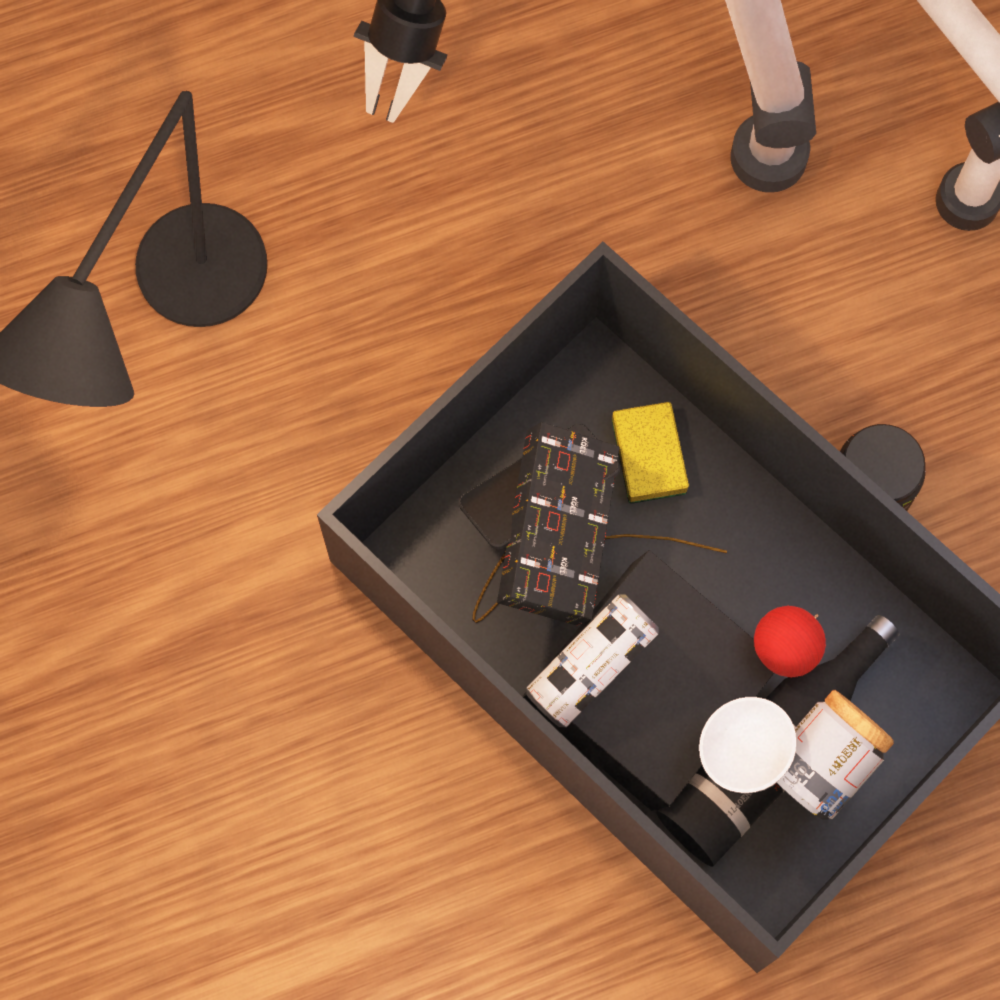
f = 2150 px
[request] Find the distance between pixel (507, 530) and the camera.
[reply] That's 2.1m.
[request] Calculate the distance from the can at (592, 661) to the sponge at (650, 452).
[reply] Estimated: 0.3m.
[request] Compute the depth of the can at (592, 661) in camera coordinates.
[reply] It's about 2.0m away.
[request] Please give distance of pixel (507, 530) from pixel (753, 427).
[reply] Roughly 0.3m in a straight line.
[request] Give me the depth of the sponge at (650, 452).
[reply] About 2.2m.
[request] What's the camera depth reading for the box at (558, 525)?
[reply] Estimated at 2.1m.
